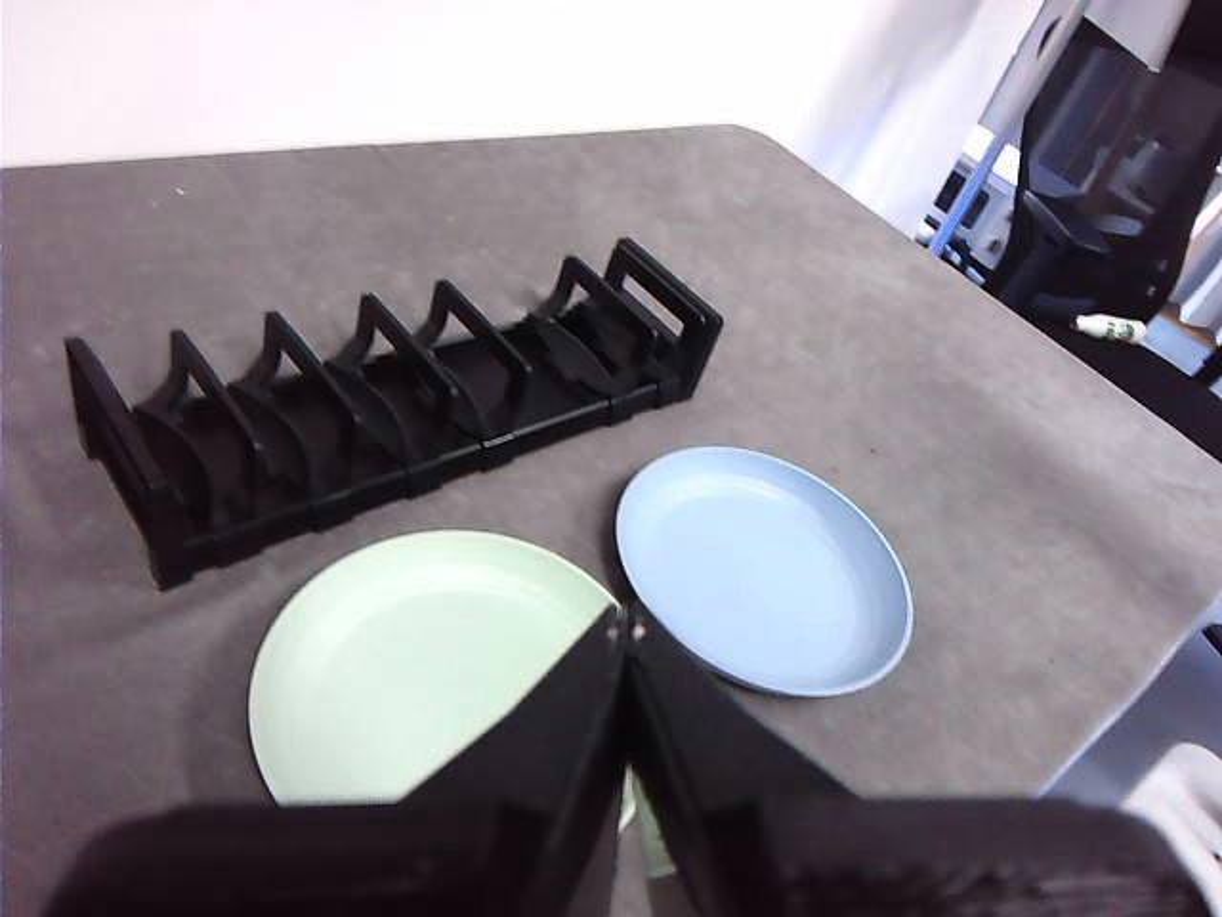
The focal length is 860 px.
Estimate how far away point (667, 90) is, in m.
1.064
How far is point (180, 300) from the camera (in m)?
0.610
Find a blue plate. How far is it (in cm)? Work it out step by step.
Location: (749, 554)
Edges: (643, 469), (887, 672)
Size in the image = sqrt((887 - 643)**2 + (672 - 469)**2) = 317 px
Physical size ~ 20.2 cm
Depth = focal length * physical size / size in the image = 860 * 20.2 / 317 = 54.8 cm
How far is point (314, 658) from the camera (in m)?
0.440
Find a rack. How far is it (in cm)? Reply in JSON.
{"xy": [222, 469], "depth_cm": 48.6}
